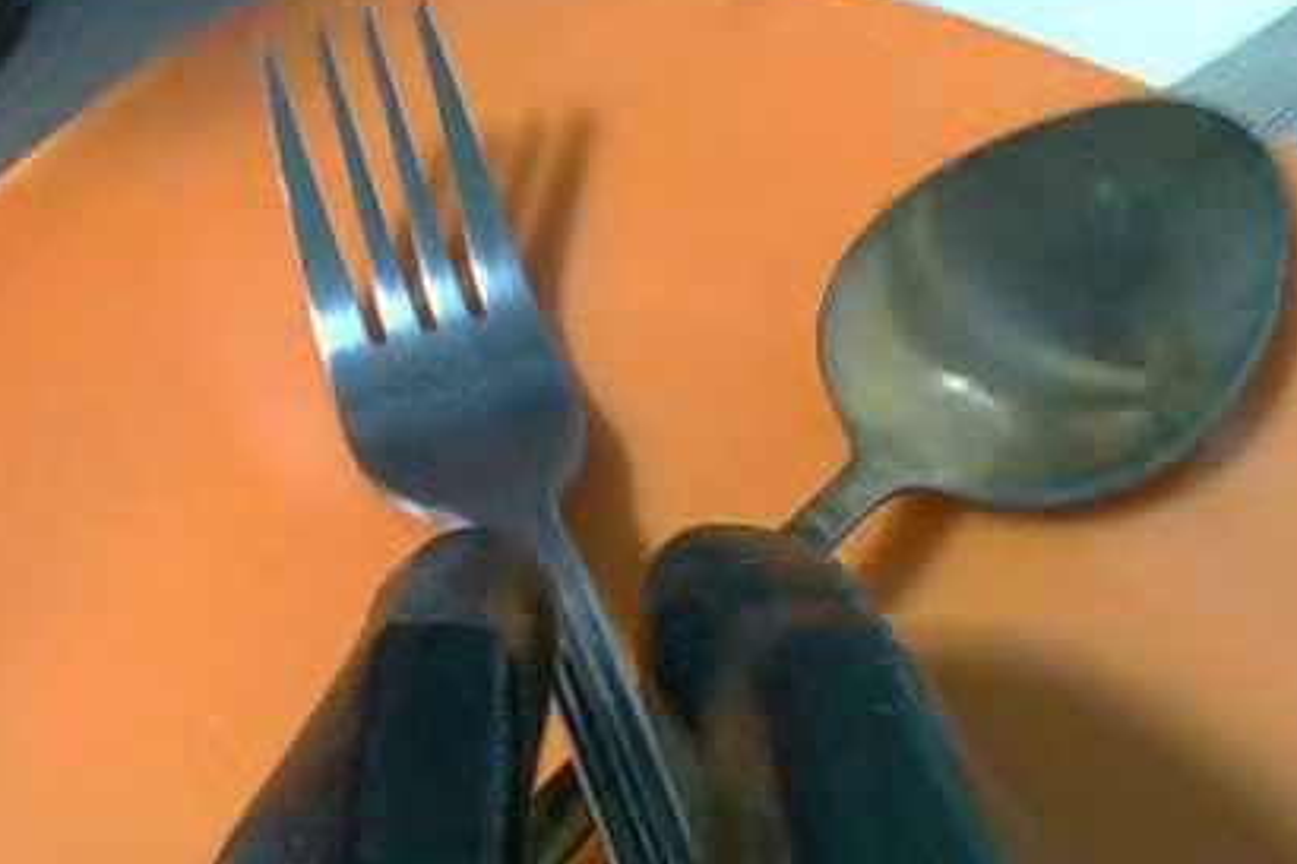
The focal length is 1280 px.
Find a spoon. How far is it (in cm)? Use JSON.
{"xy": [1051, 302], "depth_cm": 13.2}
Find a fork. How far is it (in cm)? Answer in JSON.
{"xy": [406, 302], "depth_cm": 14.5}
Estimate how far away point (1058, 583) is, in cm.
11.9
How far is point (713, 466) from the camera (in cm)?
12.9
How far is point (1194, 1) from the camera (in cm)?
18.0
